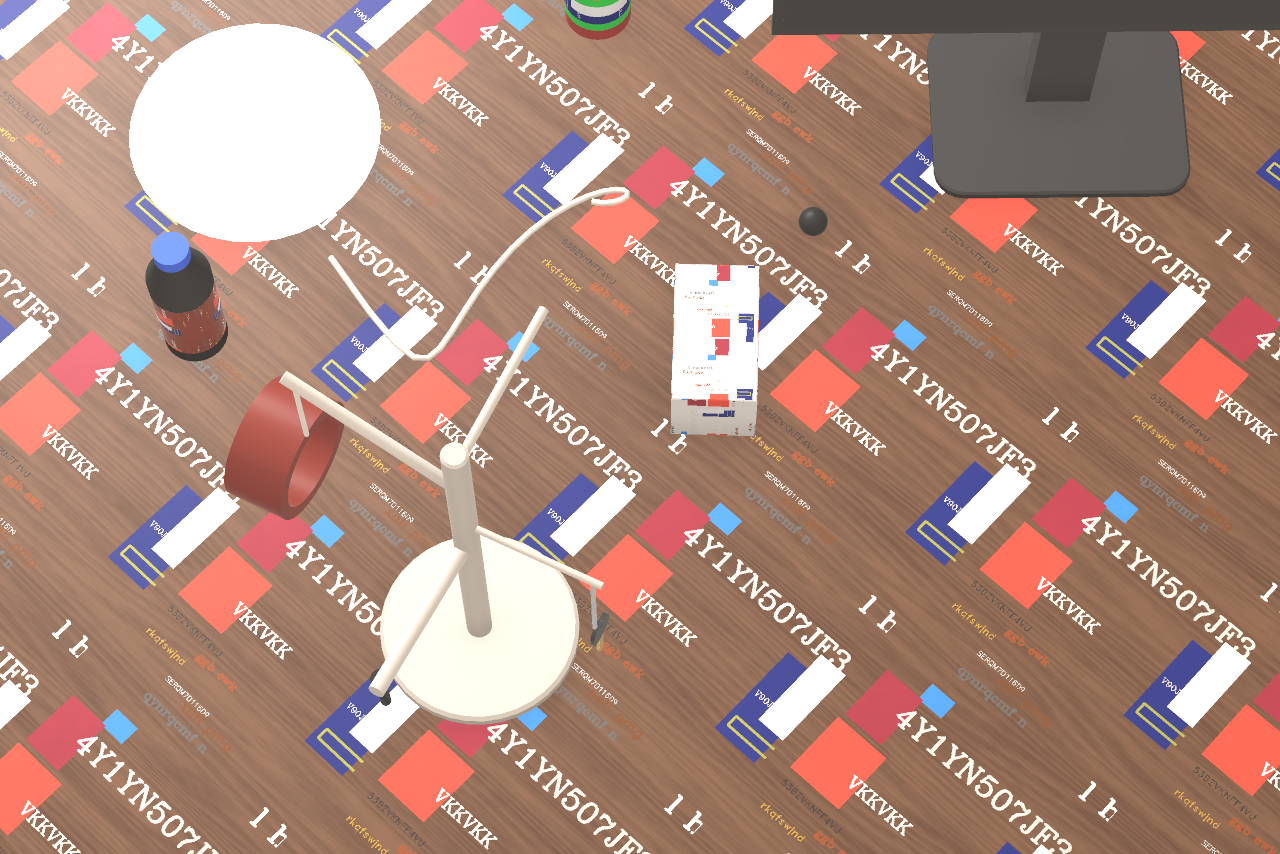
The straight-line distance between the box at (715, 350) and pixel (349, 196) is 36 cm.
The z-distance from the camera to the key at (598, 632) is 225 cm.
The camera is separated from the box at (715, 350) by 242 cm.
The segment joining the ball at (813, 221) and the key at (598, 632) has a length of 46 cm.
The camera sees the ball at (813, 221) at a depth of 252 cm.
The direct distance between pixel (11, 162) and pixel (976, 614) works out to 91 cm.
